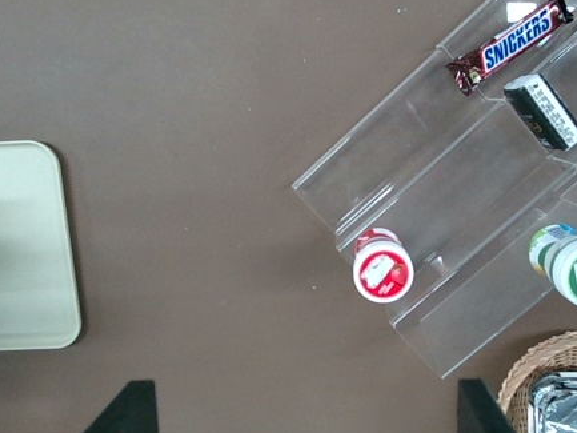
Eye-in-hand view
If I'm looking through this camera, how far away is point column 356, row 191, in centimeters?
That's 62.2 centimeters.
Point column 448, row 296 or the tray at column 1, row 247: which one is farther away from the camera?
The tray at column 1, row 247 is further.
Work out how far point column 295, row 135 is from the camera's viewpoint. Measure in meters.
That's 0.619 meters.
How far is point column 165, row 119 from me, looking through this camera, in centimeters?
It's roughly 63.4 centimeters from the lens.
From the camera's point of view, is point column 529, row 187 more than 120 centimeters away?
no
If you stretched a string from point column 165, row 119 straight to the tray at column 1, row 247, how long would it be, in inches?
Somewhere around 10.2 inches.
